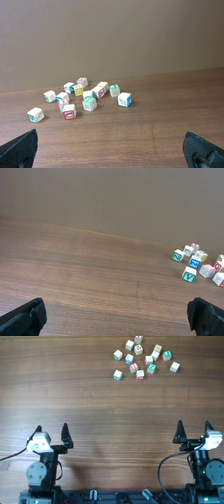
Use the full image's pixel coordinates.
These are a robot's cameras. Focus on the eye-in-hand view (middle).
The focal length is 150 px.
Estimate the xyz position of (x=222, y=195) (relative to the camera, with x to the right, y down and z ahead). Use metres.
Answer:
(0.403, -0.208, 0.531)

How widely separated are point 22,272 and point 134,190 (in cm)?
43.7

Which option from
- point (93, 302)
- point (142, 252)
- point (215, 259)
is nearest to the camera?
point (93, 302)

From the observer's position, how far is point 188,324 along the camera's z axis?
0.297 m

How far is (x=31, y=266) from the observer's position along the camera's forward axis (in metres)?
0.380

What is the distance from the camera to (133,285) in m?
0.377

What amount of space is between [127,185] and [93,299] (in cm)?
41.1

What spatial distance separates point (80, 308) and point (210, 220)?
58.3cm

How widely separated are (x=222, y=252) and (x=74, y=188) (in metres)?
0.672

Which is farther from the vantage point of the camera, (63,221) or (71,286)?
(63,221)

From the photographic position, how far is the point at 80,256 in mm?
453

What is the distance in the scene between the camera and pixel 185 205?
0.558 m

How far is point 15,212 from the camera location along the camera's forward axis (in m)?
0.615

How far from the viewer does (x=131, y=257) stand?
495 mm

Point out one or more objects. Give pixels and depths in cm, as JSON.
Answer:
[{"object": "cubes", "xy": [207, 271], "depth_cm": 45.3}]

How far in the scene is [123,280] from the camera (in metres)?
0.388

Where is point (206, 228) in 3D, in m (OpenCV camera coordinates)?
(0.387, -0.095, 0.598)

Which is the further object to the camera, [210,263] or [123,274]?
[210,263]
